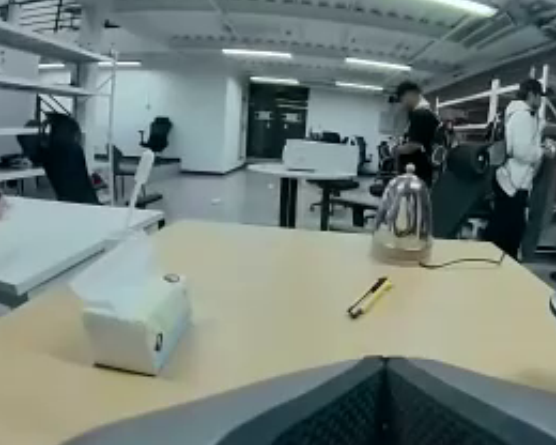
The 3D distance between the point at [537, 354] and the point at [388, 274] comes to 0.35 m.
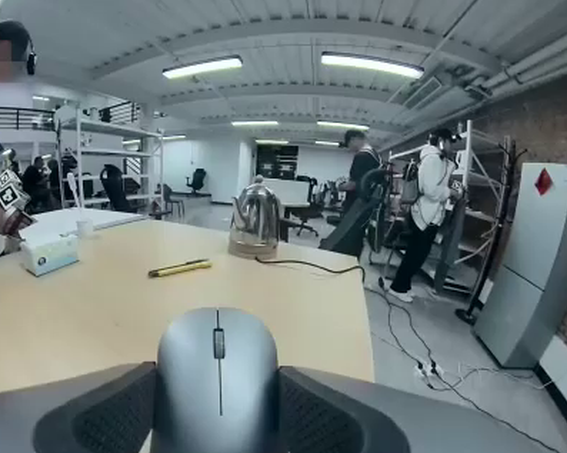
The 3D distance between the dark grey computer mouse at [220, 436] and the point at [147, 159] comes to 4.83 m.
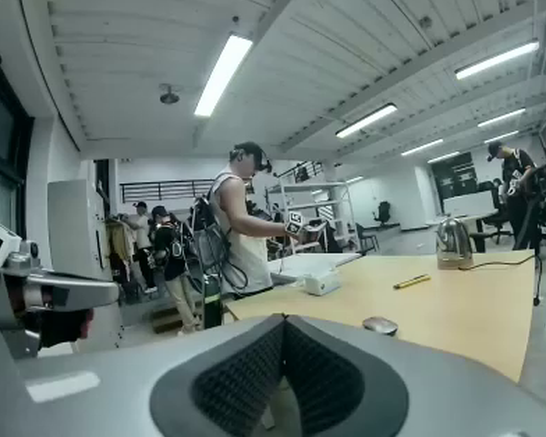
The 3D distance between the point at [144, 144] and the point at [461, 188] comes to 6.66 m.
